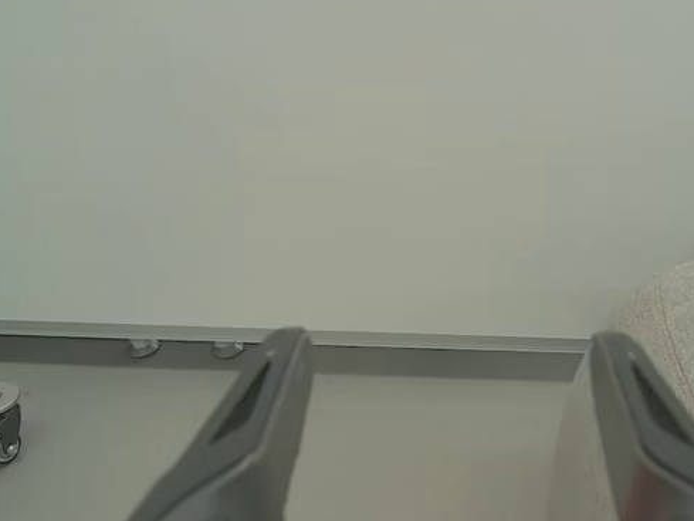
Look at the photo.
Where along the depth axis is pixel (x=365, y=300), counting from the camera?
776 mm.
I need the depth offset of pixel (x=173, y=257) relative to pixel (x=188, y=67), please.
113 mm.
Work out how far pixel (x=545, y=395) is from the camera's viewpoint.
793 mm.
So how far away from us is pixel (x=224, y=271) in this picture?
783 mm.
Where along the depth axis is pixel (x=361, y=107), counting from the camera?
665 mm.
If I'm looking through this camera, how far away is pixel (x=114, y=73)?
681 mm.
